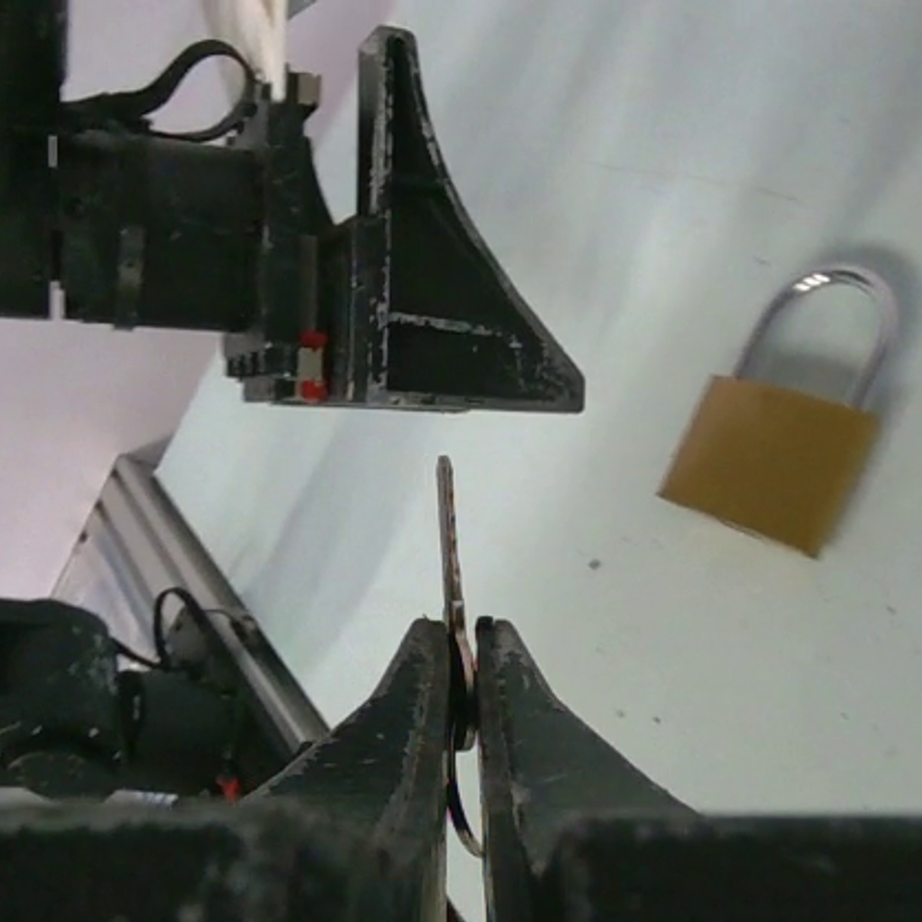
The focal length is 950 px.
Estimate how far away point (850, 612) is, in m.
0.303
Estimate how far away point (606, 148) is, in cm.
44.5
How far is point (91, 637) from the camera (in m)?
0.460
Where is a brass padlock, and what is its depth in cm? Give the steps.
Location: (775, 445)
Endpoints: (740, 527), (858, 267)
Span in pixels = sqrt((858 - 740)^2 + (527 - 267)^2) = 286 px
Actual span ≈ 10.4 cm
Distance from the camera = focal length * actual span / span in pixels = 950 * 10.4 / 286 = 34.5 cm
